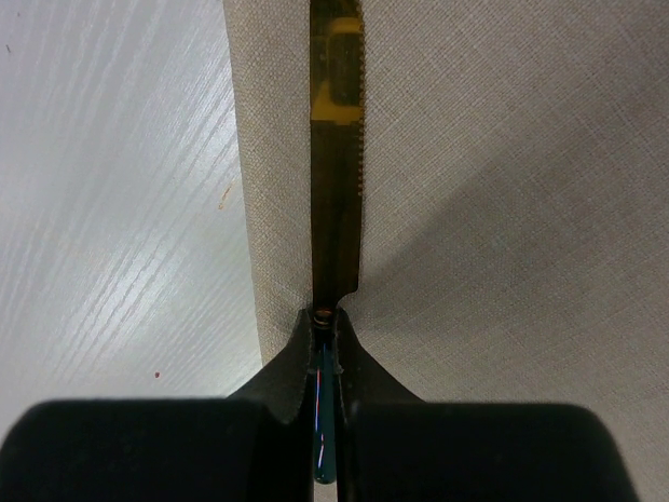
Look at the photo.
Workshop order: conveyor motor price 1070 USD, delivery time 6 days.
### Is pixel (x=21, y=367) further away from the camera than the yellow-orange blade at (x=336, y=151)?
Yes

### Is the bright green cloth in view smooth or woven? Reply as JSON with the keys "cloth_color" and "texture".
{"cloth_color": "beige, not bright green", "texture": "woven"}

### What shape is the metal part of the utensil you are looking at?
It is long, narrow and flat, with nearly parallel sides.

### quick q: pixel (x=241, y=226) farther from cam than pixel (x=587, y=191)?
Yes

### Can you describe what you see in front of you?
A knife with a shiny, amber-looking blade and a dark handle lies between my black gripper fingers. Under it is a plain beige woven cloth, and a pale surface with a faint grain shows on the left.

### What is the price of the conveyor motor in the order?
1070 USD

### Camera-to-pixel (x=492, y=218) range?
Roughly 12.8cm

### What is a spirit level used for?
A spirit level is used to check whether a surface is perfectly horizontal or vertical.

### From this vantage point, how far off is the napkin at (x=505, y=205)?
Roughly 12.5cm

